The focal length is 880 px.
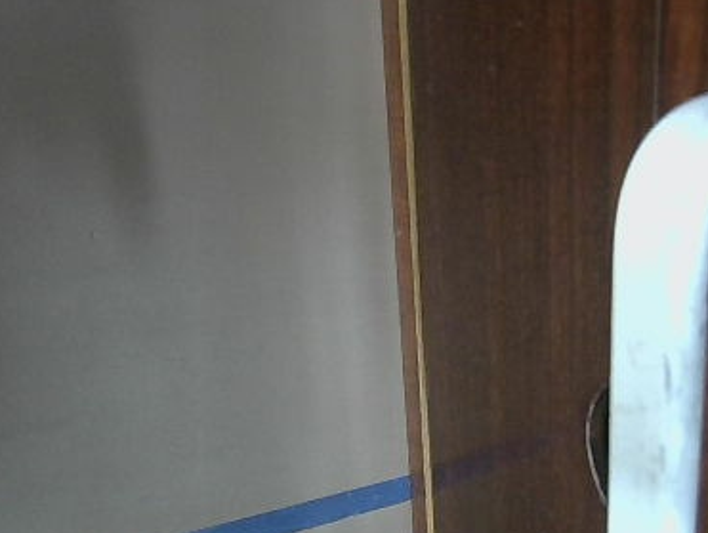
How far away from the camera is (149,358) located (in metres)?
0.255

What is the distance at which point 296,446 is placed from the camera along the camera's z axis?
0.282 m

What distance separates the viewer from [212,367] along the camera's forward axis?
26.4 cm

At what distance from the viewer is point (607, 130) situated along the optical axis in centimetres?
17.8

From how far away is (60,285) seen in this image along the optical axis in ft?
0.789

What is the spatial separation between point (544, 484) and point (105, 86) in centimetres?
15.3

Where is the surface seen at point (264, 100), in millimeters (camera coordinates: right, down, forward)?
(-25, -47, 252)

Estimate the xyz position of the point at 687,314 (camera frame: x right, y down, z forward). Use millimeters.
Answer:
(47, 7, 123)

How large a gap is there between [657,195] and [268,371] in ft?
0.562

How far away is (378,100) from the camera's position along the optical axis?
266 mm

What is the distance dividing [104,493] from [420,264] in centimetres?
11.5

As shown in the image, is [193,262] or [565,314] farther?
[193,262]

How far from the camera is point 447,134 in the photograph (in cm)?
23.8

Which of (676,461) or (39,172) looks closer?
(676,461)

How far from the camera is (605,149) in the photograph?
18.0cm

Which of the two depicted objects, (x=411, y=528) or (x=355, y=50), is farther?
(x=411, y=528)

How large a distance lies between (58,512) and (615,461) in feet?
0.581

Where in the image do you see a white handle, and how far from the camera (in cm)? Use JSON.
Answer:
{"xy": [661, 459], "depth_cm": 13.0}
